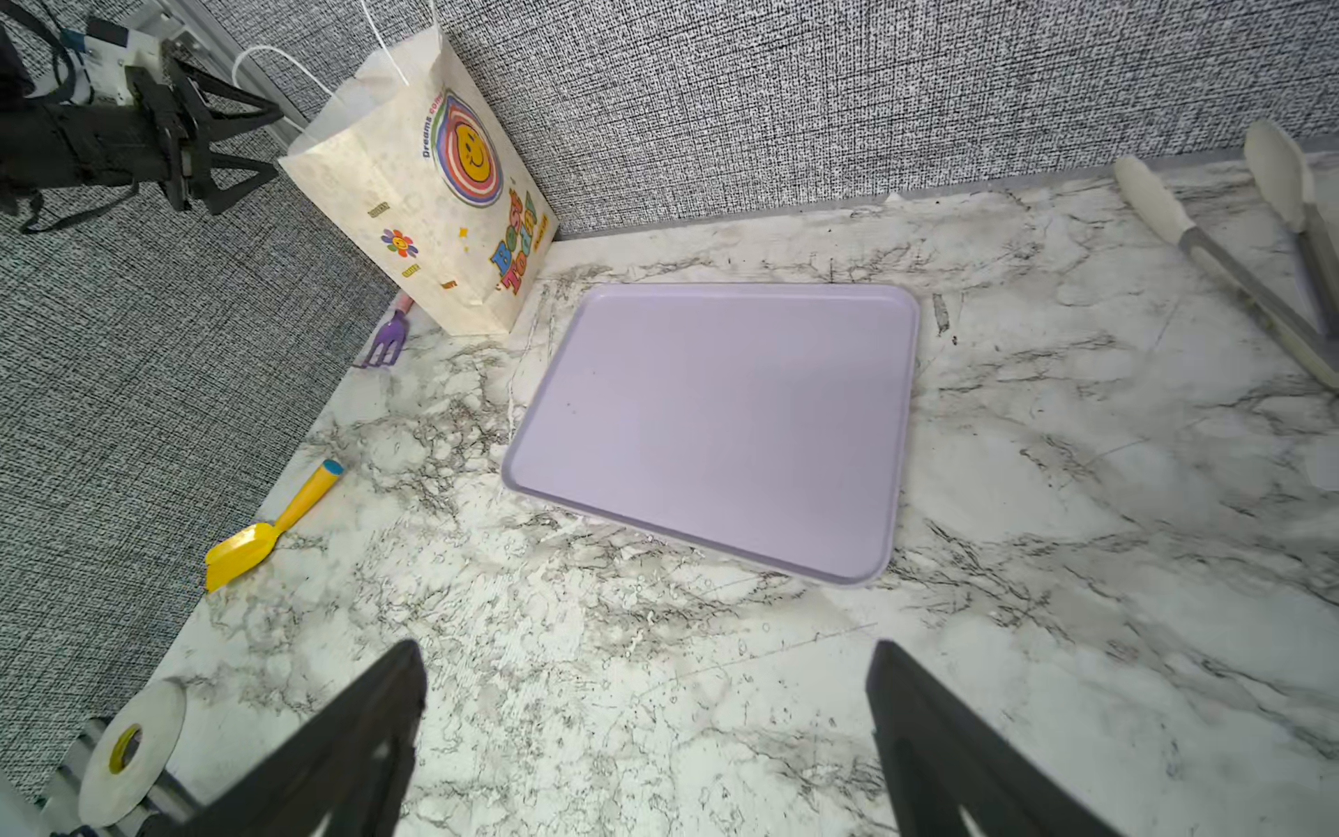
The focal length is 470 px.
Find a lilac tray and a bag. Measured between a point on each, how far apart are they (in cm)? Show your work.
Lilac tray: at (713, 425), depth ≈ 45.0 cm
Bag: at (406, 164), depth ≈ 48.5 cm
Gap in the image plane ≈ 40.1 cm
Depth gap = 48.5 − 45.0 = 3.5 cm
Straight-line distance = √(gap in the image plane² + depth gap²) = √(40.1² + 3.5²) = 40.3 cm
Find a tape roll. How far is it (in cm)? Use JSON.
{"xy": [132, 751], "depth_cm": 50.6}
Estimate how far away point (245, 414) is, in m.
0.689
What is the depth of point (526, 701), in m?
0.386
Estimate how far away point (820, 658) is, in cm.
32.6
